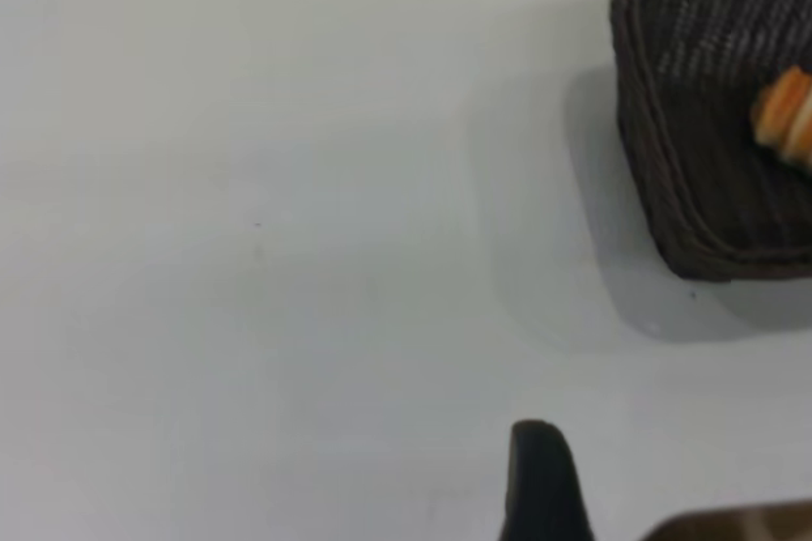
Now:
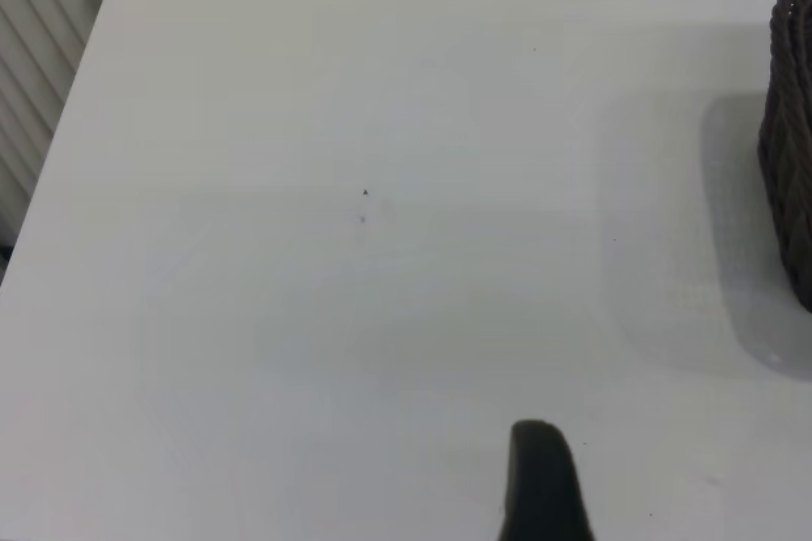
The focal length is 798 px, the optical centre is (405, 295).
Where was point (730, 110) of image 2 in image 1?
[587, 88]
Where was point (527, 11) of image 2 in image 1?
[383, 9]
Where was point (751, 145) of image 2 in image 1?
[610, 121]
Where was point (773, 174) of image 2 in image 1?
[631, 152]
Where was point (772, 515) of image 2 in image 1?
[666, 474]
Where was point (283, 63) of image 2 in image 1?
[146, 97]
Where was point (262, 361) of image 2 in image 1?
[178, 411]
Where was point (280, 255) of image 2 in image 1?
[178, 300]
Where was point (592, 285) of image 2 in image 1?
[482, 283]
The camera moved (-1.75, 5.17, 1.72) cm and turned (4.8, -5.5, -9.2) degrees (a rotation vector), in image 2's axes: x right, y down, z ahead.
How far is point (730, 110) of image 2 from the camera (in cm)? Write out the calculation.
Same point in image 1: (587, 88)
Lens distortion: small
Without the rotation = (587, 88) rotated by (-4.8, 5.5, 9.2) degrees = (692, 191)
Parallax in y = 191 - 110 = 81 px
Pixels from centre = 191 - 295 = -104 px
Depth = (focal length * move down - pixels from centre * move ahead) / parallax = (798 * 5.17 - (-104) * 1.72) / 81 = (4125.66 - (-178.88)) / 81 = 4304.54 / 81 = 53.1 cm
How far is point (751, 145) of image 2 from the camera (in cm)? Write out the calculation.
Same point in image 1: (610, 121)
Lens distortion: small
Without the rotation = (610, 121) rotated by (-4.8, 5.5, 9.2) degrees = (711, 227)
Parallax in y = 227 - 145 = 82 px
Pixels from centre = 227 - 295 = -68 px
Depth = (focal length * move down - pixels from centre * move ahead) / parallax = (798 * 5.17 - (-68) * 1.72) / 82 = (4125.66 - (-116.96)) / 82 = 4242.62 / 82 = 51.7 cm
